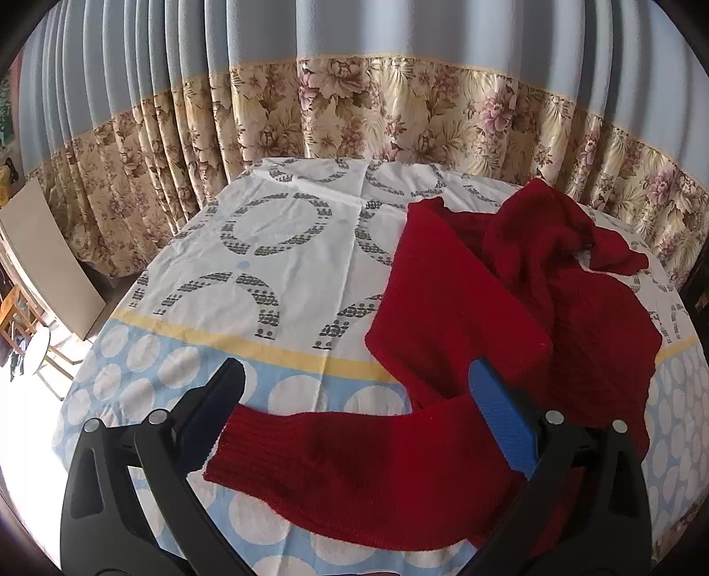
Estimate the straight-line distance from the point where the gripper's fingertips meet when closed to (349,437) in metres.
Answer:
0.086

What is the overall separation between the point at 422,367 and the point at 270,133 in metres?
0.763

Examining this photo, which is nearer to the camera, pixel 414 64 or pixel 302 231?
pixel 302 231

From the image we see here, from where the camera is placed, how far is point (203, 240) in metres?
0.357

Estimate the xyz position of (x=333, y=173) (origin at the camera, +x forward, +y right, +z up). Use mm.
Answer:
(503, -41, 214)

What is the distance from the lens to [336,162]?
21.51 inches

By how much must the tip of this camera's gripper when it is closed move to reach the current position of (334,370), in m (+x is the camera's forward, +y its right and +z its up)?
(0.092, -0.017, -0.039)

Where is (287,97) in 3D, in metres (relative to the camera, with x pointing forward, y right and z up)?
(0.650, -0.195, 0.546)

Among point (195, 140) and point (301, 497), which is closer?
point (301, 497)

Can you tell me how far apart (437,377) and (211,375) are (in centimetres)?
19.2

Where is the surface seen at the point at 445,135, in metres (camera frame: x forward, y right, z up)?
(0.631, 0.246, 0.398)

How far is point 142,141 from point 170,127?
0.179 m

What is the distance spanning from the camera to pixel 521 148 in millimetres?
615

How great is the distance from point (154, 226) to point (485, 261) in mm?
1334

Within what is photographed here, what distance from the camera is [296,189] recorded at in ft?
1.496

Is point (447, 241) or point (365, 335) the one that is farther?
point (447, 241)

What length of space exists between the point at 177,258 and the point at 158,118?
693 mm

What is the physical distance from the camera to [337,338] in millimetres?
246

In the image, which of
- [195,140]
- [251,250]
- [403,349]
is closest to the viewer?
[403,349]

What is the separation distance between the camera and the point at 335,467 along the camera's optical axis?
156 millimetres

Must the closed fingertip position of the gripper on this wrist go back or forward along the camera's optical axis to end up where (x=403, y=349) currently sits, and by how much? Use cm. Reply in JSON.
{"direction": "forward", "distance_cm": 7.3}

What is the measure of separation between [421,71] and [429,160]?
262 millimetres

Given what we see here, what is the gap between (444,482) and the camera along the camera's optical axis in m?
0.135

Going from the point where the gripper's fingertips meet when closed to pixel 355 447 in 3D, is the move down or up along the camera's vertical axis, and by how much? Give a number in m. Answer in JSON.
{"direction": "down", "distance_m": 0.080}

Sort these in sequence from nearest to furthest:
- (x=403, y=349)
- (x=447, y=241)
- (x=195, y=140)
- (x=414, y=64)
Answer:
(x=403, y=349), (x=447, y=241), (x=414, y=64), (x=195, y=140)

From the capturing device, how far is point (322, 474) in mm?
152

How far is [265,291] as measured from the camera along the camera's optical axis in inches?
11.26
